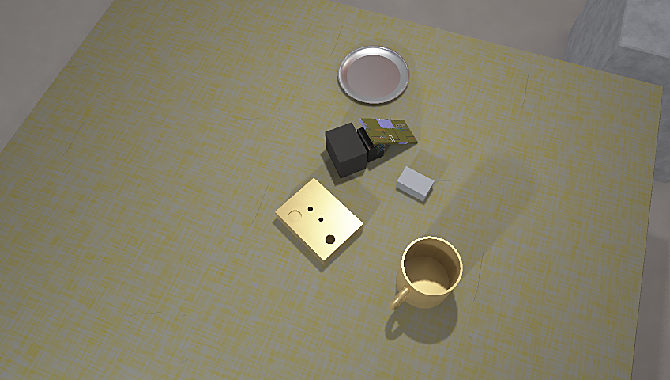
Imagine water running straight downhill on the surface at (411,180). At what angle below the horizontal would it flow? 0°.
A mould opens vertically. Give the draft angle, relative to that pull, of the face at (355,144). 90°.
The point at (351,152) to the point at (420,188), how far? 5.1in.
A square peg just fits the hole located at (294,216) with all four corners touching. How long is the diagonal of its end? 0.9in.
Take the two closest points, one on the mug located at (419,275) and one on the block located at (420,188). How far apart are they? 3.7in.
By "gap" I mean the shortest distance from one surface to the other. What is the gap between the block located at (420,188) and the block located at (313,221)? 3.8in.
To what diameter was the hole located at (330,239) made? 0.7in.
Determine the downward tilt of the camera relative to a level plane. 65°.
